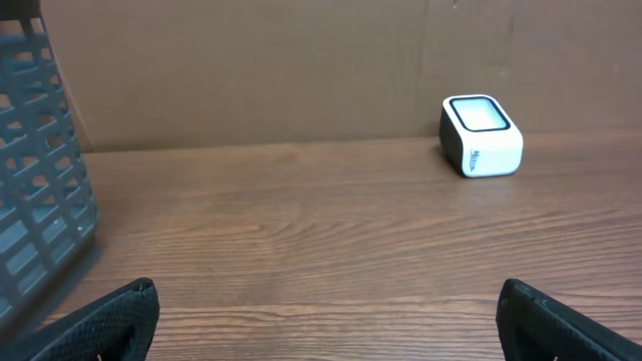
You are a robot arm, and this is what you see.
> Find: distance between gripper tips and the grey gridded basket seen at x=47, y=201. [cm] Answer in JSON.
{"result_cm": 29.7}
